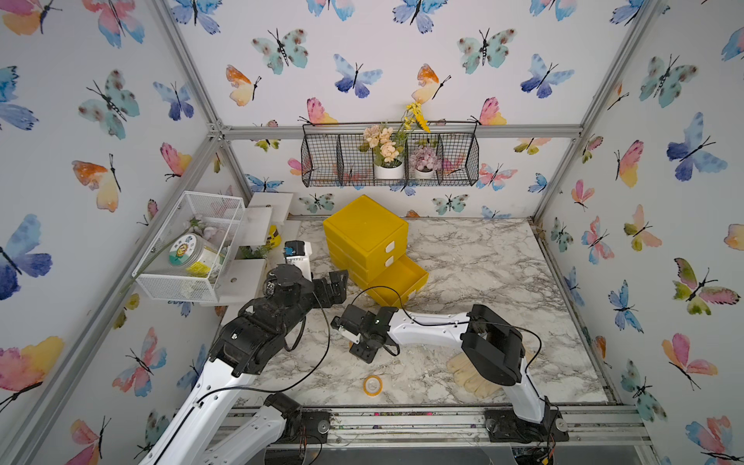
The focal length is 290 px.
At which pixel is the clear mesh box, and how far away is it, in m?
(210, 226), 0.762 m
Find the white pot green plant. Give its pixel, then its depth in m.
(244, 252), 0.966 m
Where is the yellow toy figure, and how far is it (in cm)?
(274, 238), 107.8 cm
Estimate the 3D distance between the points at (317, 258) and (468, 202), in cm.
65.4
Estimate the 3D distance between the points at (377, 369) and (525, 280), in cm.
60.8
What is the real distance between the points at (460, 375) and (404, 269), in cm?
39.7
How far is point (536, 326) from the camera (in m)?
0.938
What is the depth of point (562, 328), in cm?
93.2
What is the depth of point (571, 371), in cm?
85.0
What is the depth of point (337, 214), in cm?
94.2
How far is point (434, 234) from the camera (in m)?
1.183
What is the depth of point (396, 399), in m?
0.804
